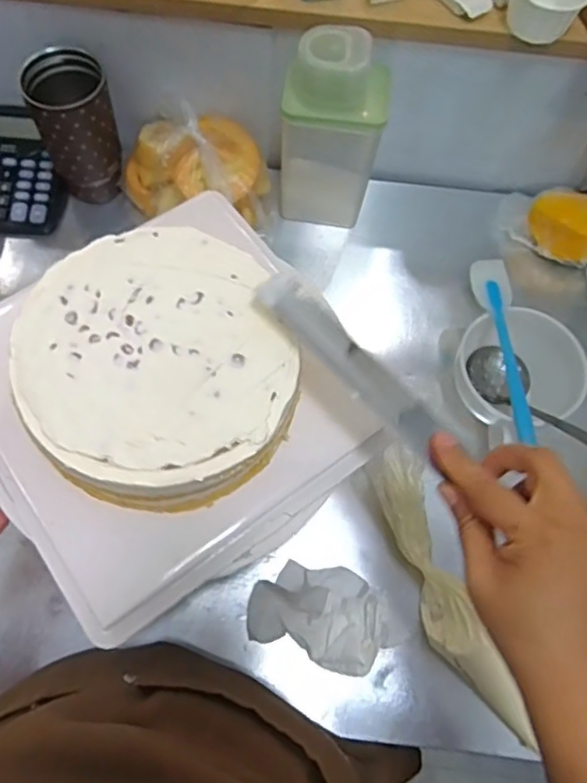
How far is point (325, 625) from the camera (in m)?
0.499
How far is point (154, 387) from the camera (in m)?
0.391
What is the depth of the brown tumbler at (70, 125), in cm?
65.0
